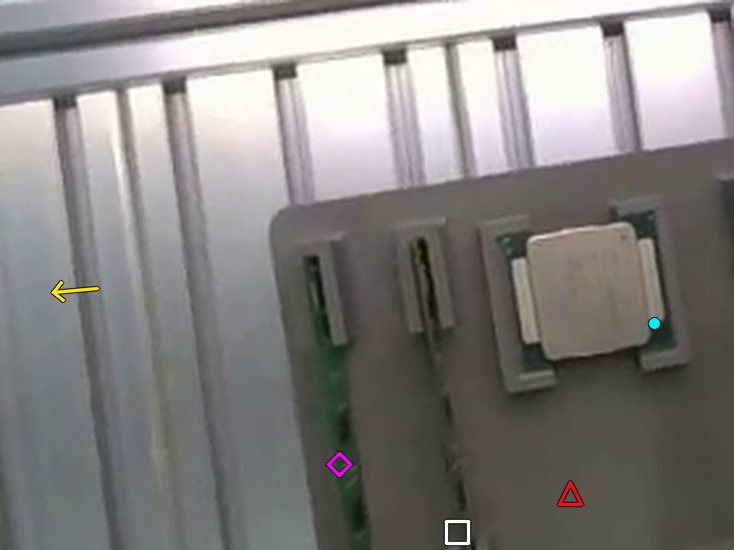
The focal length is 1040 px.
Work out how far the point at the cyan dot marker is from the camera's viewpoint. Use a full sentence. The point at the cyan dot marker appears at a camera distance of 13.6 inches.
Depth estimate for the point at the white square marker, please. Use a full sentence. The picture puts the point at the white square marker at a depth of 14.2 inches.
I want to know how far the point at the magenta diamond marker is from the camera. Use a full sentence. In camera coordinates, the point at the magenta diamond marker has a depth of 13.4 inches.
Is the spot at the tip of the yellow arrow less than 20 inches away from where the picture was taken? yes
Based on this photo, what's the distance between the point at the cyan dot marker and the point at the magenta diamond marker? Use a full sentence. The direct distance between the point at the cyan dot marker and the point at the magenta diamond marker works out to 4.6 inches.
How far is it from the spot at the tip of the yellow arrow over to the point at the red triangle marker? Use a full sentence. The segment joining the spot at the tip of the yellow arrow and the point at the red triangle marker has a length of 7.7 inches.
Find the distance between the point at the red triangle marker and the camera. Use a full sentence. The point at the red triangle marker has a depth from the camera of 14.1 inches.
